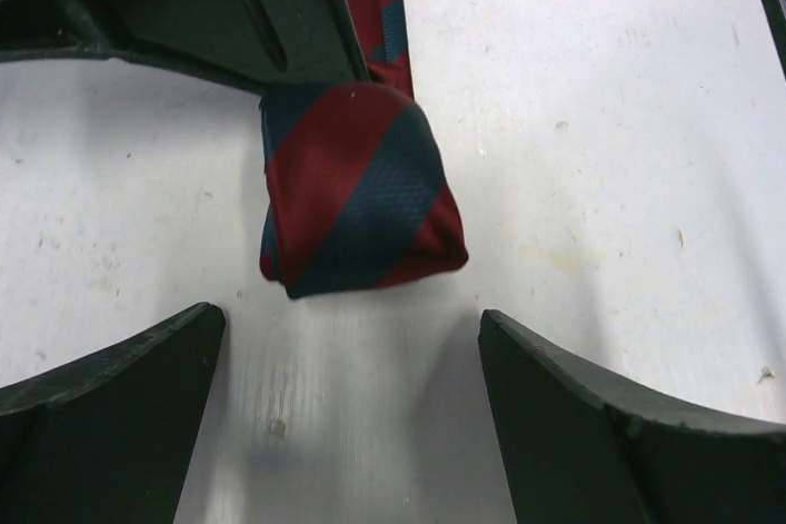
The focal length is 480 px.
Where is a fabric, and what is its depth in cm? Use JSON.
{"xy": [361, 231], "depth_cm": 10.9}
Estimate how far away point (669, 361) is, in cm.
15.3
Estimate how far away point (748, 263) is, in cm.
16.3
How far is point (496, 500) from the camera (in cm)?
14.0
